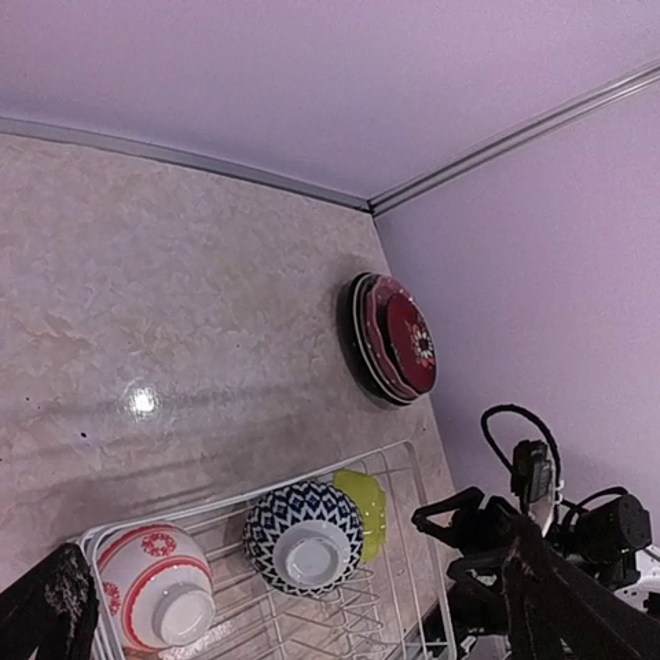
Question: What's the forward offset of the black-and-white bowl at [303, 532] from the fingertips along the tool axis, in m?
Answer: 0.212 m.

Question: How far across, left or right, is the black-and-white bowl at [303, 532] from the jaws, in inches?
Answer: 0.4 in right.

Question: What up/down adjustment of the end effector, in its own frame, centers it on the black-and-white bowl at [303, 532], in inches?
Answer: 9.4 in down.

